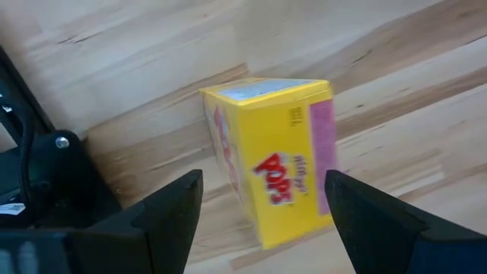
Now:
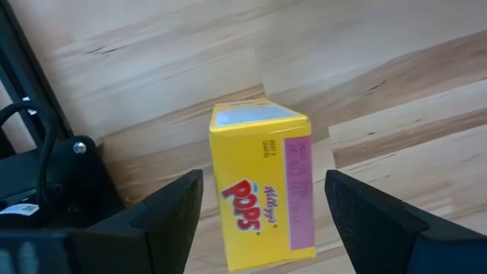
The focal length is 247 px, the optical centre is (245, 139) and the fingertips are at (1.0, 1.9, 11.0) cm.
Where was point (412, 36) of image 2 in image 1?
[396, 2]
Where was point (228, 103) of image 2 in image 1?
[215, 86]
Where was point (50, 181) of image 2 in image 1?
[34, 179]
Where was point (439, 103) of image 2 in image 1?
[426, 71]
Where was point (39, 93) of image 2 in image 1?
[13, 89]
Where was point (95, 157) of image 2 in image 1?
[80, 151]
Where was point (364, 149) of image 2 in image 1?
[354, 122]
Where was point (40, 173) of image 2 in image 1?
[22, 172]
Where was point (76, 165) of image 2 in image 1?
[60, 160]
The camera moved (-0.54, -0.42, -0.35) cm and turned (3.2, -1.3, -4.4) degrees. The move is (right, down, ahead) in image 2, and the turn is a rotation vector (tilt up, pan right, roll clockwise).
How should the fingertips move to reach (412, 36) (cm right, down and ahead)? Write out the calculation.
Same point in image 1: (396, 2)
Lens distortion: small
With the camera's turn undone = (396, 2) rotated by (-3.2, 1.3, 4.4) degrees = (409, 30)
Disparity in y = 30 - 36 = -6 px, too small to triangulate
Estimated depth: about 21.8 cm
Right of the camera: about 14.9 cm
Down from the camera: about -9.1 cm
Offset = (right, down, depth) - fingertips = (14.9, -9.1, 21.8) - (1.0, 1.9, 11.0) = (13.9, -11.0, 10.8) cm
Is that point where the fingertips would close? no
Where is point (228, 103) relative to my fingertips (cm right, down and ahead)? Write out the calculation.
Same point in image 1: (215, 86)
Lens distortion: small
With the camera's turn undone = (215, 86) rotated by (-3.2, 1.3, 4.4) degrees = (225, 98)
Disparity in y = 98 - 103 = -5 px, too small to triangulate
Estimated depth: about 21.2 cm
Right of the camera = (x - centre x) * depth / focal length = (228 - 245) * 21.2 / 247 = -1.5 cm
Down from the camera = (y - centre y) * depth / focal length = (103 - 139) * 21.2 / 247 = -3.1 cm
Offset = (right, down, depth) - fingertips = (-1.5, -3.1, 21.2) - (1.0, 1.9, 11.0) = (-2.5, -5.0, 10.2) cm
Is that point where the fingertips would close? no
